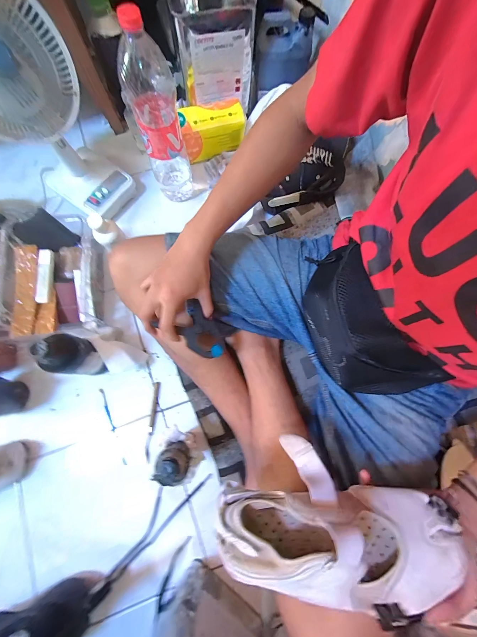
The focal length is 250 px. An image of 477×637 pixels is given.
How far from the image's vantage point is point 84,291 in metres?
0.48

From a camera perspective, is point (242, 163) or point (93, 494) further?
point (93, 494)

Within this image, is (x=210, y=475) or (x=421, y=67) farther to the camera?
(x=210, y=475)

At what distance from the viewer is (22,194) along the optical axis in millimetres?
659

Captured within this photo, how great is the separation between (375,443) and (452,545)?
0.13m

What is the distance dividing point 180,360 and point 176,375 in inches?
3.83

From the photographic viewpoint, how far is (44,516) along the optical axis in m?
0.47

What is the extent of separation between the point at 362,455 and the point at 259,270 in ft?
1.06

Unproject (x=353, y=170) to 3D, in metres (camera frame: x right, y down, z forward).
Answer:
(0.261, -0.335, 0.584)

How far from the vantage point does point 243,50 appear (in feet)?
1.82

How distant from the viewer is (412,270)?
0.24 m

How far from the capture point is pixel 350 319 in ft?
1.06

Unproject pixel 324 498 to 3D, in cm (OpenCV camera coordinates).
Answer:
(8.8, 18.6, 25.2)

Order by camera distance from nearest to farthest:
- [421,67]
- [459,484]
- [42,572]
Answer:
1. [421,67]
2. [459,484]
3. [42,572]

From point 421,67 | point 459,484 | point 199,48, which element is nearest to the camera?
point 421,67

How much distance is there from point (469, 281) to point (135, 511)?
2.036ft

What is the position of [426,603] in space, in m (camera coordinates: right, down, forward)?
(0.176, 0.267, 0.226)

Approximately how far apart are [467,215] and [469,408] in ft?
1.43

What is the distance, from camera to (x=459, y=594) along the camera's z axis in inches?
9.04

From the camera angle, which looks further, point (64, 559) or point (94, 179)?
point (94, 179)

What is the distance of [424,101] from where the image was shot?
193 mm

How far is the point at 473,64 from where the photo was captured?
0.498ft

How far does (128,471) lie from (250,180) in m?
0.57
